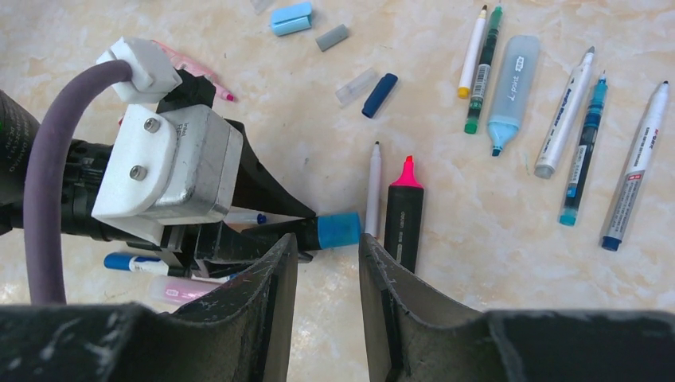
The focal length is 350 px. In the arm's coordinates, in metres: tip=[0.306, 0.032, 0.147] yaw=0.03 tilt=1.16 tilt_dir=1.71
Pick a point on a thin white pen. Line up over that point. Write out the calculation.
Thin white pen: pixel (376, 159)
Spot straight below the gripper: (372, 264)
Gap right in the image ≈ 0.007 m
Gap up in the image ≈ 0.086 m
Image right, in the arm's axes = (cos(yaw), sin(yaw)) = (cos(0.03), sin(0.03)) = (1.000, 0.030)
Image up, in the arm's axes = (-sin(yaw), cos(yaw)) = (-0.030, 1.000)
Move = gap right × image right + gap up × image up = 0.007 × (1.000, 0.030) + 0.086 × (-0.030, 1.000) = (0.004, 0.086) m
Goal = tip + move = (0.306, 0.032) + (0.004, 0.086) = (0.310, 0.118) m
Length of the move = √(0.004² + 0.086²) = 0.086 m
Lined up already (within 0.02 m)? 0.086 ≥ 0.02, so no
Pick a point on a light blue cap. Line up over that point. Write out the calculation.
Light blue cap: pixel (338, 227)
Spot straight below the gripper: (372, 264)
Gap right in the image ≈ -0.023 m
Gap up in the image ≈ 0.028 m
Image right, in the arm's axes = (cos(yaw), sin(yaw)) = (cos(0.03), sin(0.03)) = (1.000, 0.030)
Image up, in the arm's axes = (-sin(yaw), cos(yaw)) = (-0.030, 1.000)
Move = gap right × image right + gap up × image up = -0.023 × (1.000, 0.030) + 0.028 × (-0.030, 1.000) = (-0.024, 0.027) m
Goal = tip + move = (0.306, 0.032) + (-0.024, 0.027) = (0.282, 0.059) m
Length of the move = √((-0.024)² + 0.027²) = 0.036 m
Lined up already (within 0.02 m)? 0.036 ≥ 0.02, so no
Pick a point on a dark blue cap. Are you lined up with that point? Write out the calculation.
Dark blue cap: pixel (388, 81)
Spot straight below the gripper: (372, 264)
Gap right in the image ≈ 0.021 m
Gap up in the image ≈ 0.153 m
Image right, in the arm's axes = (cos(yaw), sin(yaw)) = (cos(0.03), sin(0.03)) = (1.000, 0.030)
Image up, in the arm's axes = (-sin(yaw), cos(yaw)) = (-0.030, 1.000)
Move = gap right × image right + gap up × image up = 0.021 × (1.000, 0.030) + 0.153 × (-0.030, 1.000) = (0.016, 0.154) m
Goal = tip + move = (0.306, 0.032) + (0.016, 0.154) = (0.322, 0.186) m
Length of the move = √(0.016² + 0.154²) = 0.155 m
Lined up (within 0.02 m)? 0.155 ≥ 0.02, so no
